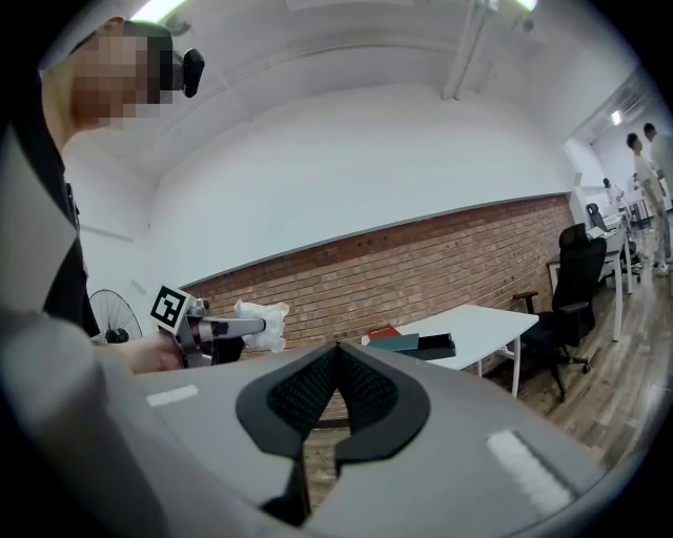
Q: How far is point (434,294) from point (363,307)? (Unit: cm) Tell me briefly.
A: 52.0 cm
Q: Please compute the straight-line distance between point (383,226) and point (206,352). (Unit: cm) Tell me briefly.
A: Around 102.9 cm, point to point.
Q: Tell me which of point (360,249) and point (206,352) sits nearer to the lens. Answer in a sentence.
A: The nearer one is point (206,352).
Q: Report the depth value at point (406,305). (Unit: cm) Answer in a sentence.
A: It's roughly 103.5 cm from the lens.
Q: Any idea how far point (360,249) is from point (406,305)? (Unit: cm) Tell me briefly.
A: Around 50.8 cm, point to point.
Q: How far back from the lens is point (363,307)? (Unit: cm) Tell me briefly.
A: Approximately 106.6 cm.
